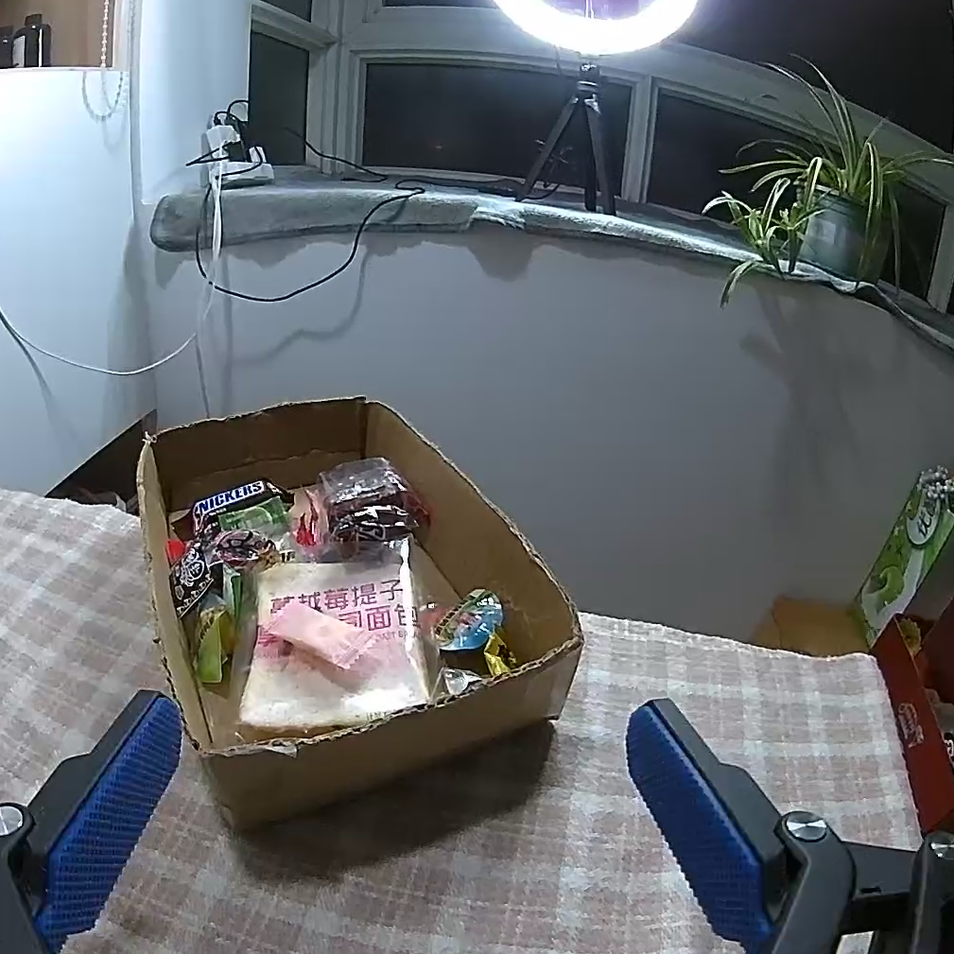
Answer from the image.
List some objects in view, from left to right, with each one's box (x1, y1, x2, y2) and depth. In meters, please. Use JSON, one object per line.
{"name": "cardboard box", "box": [138, 398, 582, 828], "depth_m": 0.323}
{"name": "green snack packet", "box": [194, 593, 234, 685], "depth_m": 0.267}
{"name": "white power strip", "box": [206, 124, 274, 189], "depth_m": 0.714}
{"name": "green snack packet", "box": [216, 496, 290, 539], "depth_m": 0.364}
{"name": "packaged bread", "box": [239, 543, 431, 738], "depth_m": 0.235}
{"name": "pink snack packet", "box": [264, 600, 380, 669], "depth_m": 0.242}

